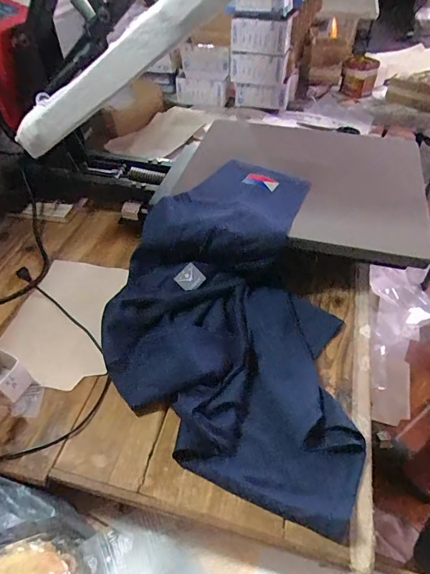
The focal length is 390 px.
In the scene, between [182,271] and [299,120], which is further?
[299,120]

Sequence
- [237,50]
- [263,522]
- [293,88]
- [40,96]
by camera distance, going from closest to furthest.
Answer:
[263,522] → [40,96] → [237,50] → [293,88]

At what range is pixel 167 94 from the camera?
1341 mm

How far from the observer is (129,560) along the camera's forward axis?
19.48 inches

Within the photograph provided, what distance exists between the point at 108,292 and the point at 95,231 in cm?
17.8

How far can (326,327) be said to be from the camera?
2.184 ft

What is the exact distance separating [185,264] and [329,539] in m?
0.447

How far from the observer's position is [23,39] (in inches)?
28.98

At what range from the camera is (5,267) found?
78.8 centimetres

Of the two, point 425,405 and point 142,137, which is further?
point 425,405

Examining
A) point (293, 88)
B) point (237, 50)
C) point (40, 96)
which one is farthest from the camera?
point (293, 88)

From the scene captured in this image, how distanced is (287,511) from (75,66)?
736 mm

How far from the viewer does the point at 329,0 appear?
1913mm

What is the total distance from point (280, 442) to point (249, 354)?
14.0 cm

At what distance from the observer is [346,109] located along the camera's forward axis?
47.40 inches

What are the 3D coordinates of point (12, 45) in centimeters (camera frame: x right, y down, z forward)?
(-37.6, -44.7, 72.5)

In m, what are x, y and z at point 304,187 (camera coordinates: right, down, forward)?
(0.171, -0.190, 0.748)

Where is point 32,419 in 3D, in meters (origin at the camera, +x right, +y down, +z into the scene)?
(-0.262, 0.191, 0.562)

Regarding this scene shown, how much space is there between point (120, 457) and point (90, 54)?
62.5 centimetres

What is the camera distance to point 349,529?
47.1 centimetres

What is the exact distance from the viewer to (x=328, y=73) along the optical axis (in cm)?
125.8

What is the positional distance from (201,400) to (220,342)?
0.348ft

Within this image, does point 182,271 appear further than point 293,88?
No
